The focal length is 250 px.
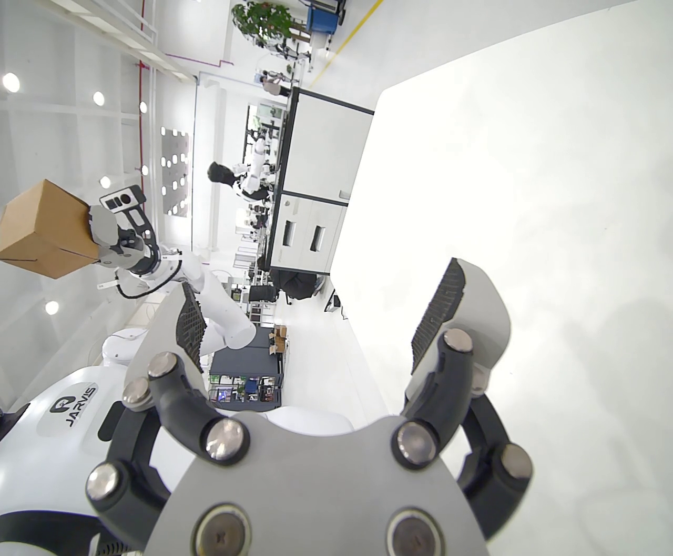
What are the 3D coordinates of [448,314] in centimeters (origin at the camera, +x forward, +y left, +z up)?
(8.3, -4.0, -1.6)

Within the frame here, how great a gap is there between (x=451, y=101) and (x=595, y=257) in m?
0.34

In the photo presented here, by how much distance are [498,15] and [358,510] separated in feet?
6.11

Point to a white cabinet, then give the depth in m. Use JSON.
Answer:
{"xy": [315, 209], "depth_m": 1.071}

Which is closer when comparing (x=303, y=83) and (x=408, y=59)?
(x=408, y=59)

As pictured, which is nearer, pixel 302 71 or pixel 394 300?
pixel 394 300

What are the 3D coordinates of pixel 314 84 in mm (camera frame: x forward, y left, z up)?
(4704, 264, 3474)

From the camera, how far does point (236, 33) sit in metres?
5.60

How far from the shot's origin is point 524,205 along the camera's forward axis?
26.5 centimetres

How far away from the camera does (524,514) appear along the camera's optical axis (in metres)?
0.21

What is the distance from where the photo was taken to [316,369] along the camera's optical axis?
3062 mm

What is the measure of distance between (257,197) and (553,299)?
228.1 cm

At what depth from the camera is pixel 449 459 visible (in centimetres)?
30.5

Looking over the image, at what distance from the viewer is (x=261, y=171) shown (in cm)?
200.2

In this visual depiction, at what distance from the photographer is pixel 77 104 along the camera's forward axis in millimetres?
4107

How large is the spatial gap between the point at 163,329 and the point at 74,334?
6.93 meters

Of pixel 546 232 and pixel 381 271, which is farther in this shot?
pixel 381 271

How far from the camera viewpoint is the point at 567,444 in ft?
0.62
